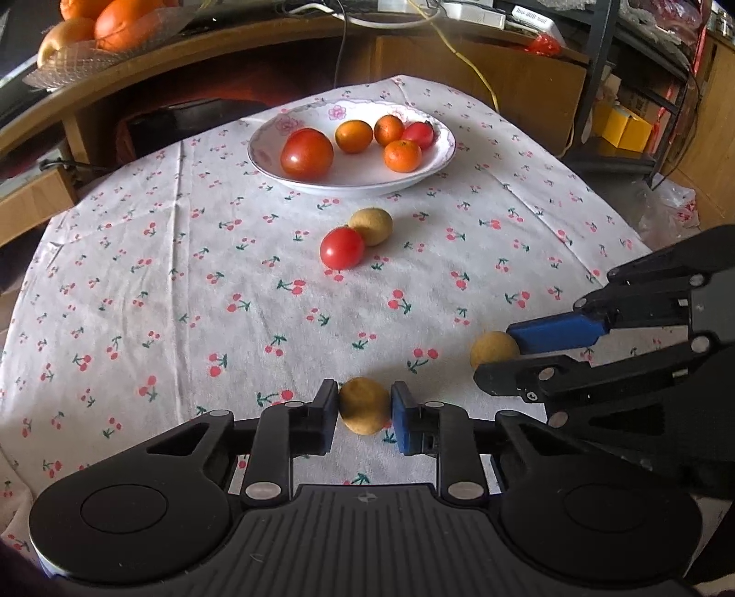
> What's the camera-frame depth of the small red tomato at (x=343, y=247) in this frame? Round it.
21 cm
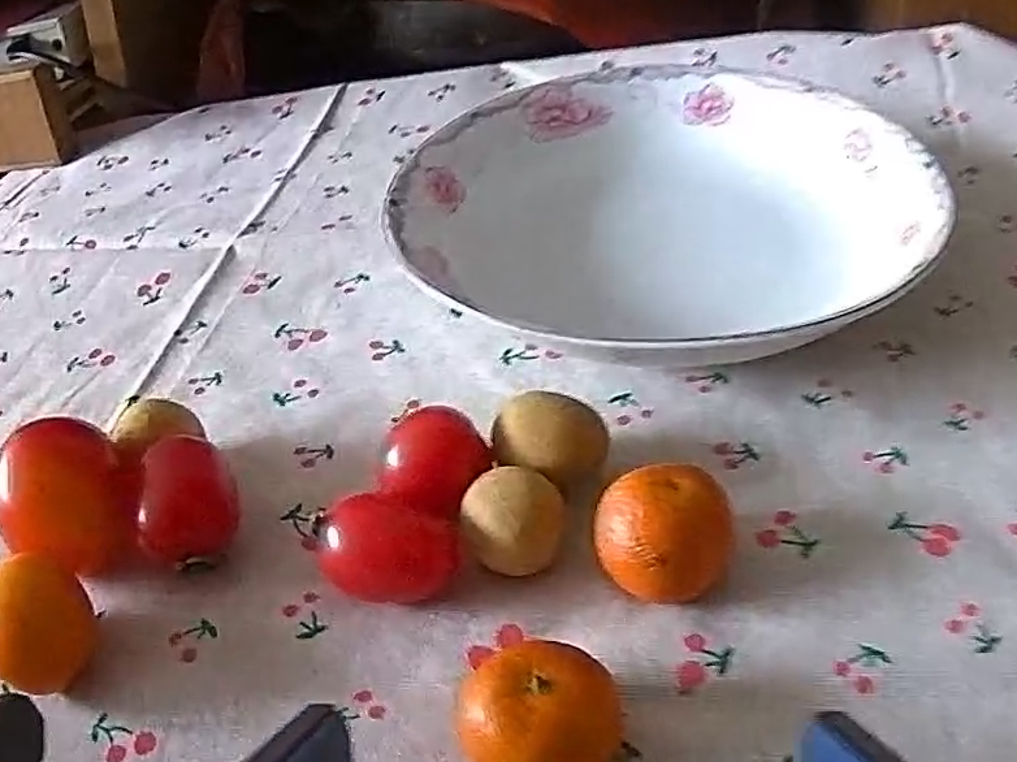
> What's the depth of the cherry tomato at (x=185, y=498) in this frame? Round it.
23 cm
